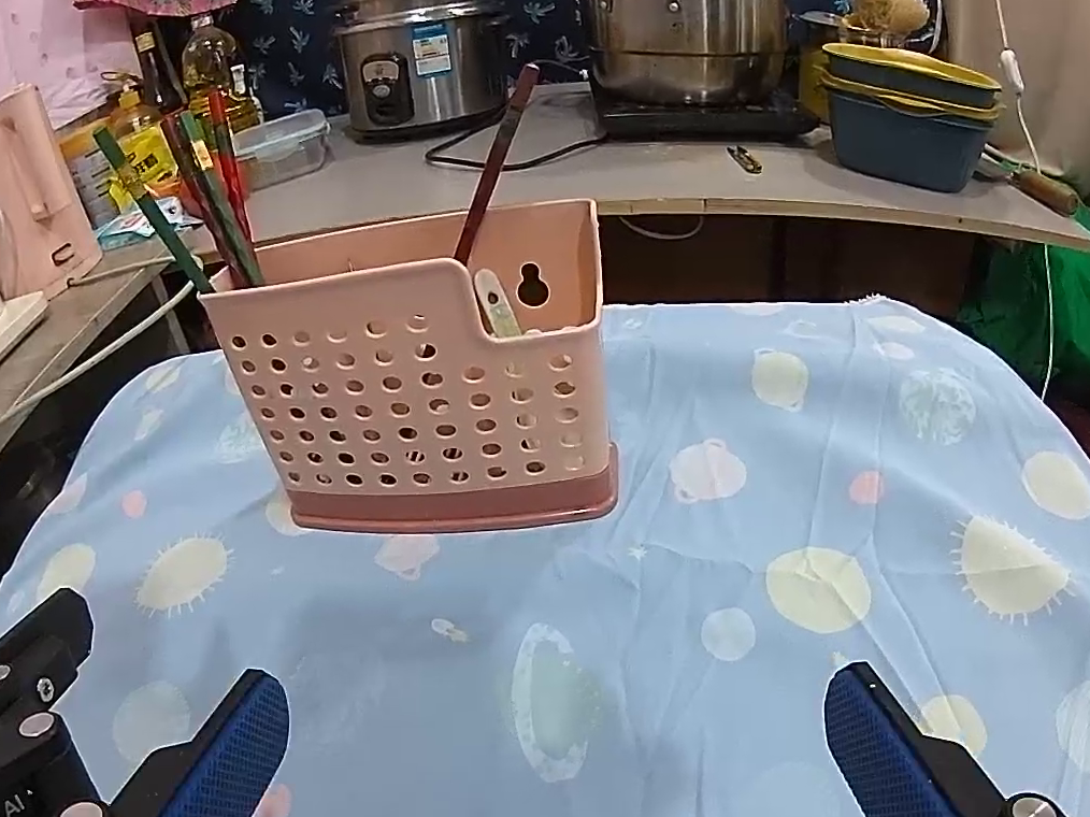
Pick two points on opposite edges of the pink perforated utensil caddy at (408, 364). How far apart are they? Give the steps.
Real size ≈ 15.9 cm
Edge pixels: (396, 221), (422, 530)
Size in the image = √((422 - 396)² + (530 - 221)²) = 310 px
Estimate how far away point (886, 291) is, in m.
0.767
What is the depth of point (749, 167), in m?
0.659
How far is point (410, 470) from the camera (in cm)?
32.4
